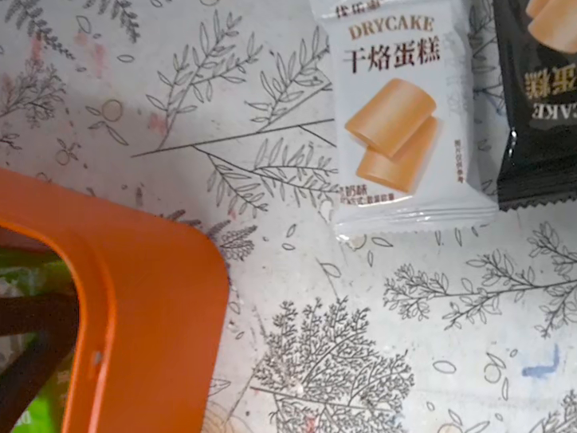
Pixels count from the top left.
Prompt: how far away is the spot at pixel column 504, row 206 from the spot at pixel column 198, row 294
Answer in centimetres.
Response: approx 10.7 centimetres

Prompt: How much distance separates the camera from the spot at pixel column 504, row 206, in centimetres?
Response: It's 15.4 centimetres away.

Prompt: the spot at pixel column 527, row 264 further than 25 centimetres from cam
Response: No.

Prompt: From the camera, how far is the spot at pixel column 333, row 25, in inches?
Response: About 7.0 inches from the camera.

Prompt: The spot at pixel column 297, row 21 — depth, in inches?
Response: About 8.0 inches.

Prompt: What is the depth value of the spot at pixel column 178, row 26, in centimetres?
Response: Depth: 22.4 centimetres.

